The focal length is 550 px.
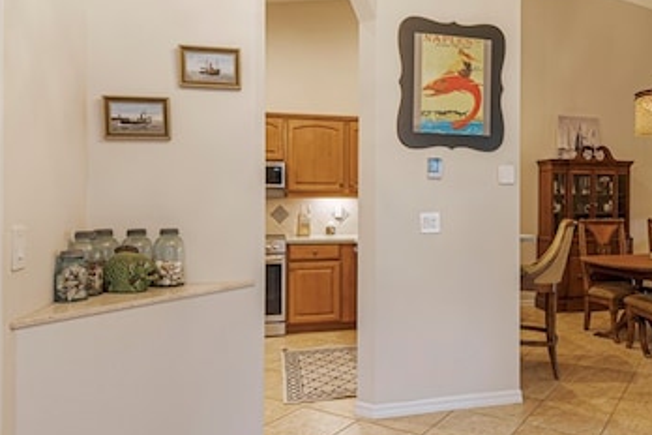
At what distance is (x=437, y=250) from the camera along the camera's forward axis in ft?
10.0

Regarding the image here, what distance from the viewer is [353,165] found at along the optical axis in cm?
547

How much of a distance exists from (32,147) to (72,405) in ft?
2.58

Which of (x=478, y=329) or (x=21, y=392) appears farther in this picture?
(x=478, y=329)

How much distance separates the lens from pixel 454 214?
10.0 ft

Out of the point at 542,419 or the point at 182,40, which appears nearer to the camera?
the point at 182,40

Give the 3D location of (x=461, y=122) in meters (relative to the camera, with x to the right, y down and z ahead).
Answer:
(0.78, -0.54, 3.03)

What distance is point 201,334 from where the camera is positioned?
219cm

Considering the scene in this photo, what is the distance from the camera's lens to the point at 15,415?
67.5 inches

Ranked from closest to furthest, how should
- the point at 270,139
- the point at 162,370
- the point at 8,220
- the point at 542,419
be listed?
1. the point at 8,220
2. the point at 162,370
3. the point at 542,419
4. the point at 270,139

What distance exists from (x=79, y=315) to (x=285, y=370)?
2431 mm

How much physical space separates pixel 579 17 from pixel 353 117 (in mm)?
3108

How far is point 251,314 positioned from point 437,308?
3.80 ft

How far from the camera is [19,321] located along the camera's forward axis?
1720 millimetres

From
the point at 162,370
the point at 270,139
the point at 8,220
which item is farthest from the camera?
the point at 270,139

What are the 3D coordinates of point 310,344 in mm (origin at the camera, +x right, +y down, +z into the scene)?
(-98, 1073, 4834)

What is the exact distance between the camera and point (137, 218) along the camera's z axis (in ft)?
7.45

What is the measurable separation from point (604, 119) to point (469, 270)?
13.8 feet

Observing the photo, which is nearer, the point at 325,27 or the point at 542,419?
the point at 542,419

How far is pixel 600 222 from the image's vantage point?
17.7 ft

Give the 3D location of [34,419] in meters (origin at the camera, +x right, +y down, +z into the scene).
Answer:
(-0.80, 0.57, 1.75)

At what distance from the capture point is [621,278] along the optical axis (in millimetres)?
4791

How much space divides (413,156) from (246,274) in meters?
1.16
